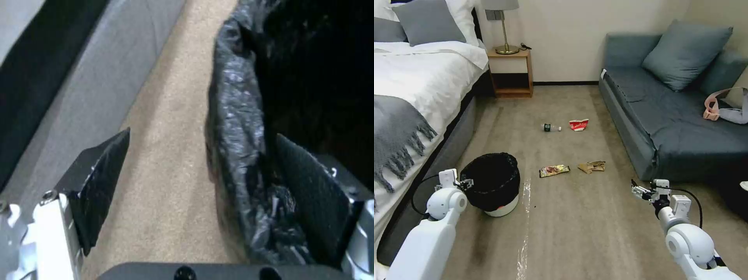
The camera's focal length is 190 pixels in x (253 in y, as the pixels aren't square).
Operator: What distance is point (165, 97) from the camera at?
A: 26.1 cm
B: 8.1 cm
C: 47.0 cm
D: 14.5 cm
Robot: C
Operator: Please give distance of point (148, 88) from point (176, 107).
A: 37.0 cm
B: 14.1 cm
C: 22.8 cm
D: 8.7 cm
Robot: D
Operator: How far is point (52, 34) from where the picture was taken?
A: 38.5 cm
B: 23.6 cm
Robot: B
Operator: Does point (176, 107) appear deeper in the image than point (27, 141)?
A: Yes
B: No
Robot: A
